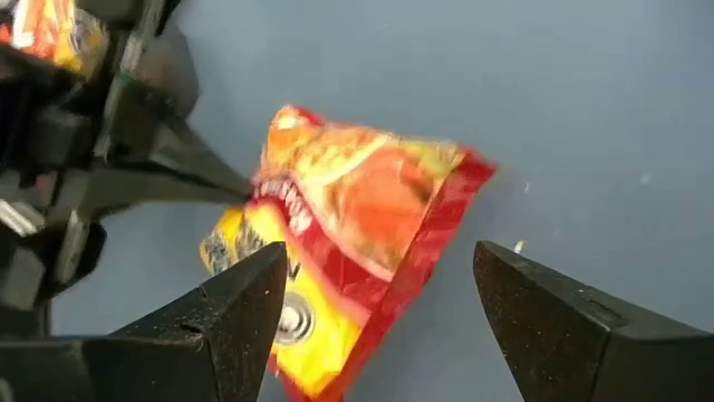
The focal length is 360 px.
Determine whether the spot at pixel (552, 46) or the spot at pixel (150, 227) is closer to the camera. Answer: the spot at pixel (552, 46)
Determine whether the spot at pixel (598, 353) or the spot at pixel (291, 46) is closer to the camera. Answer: the spot at pixel (598, 353)
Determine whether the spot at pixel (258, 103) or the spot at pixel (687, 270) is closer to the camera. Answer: the spot at pixel (687, 270)
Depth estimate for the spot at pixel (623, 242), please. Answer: approx. 13.2 centimetres
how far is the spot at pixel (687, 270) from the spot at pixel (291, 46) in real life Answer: approx. 25.6 centimetres
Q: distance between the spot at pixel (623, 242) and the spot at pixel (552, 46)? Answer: approx. 9.4 centimetres
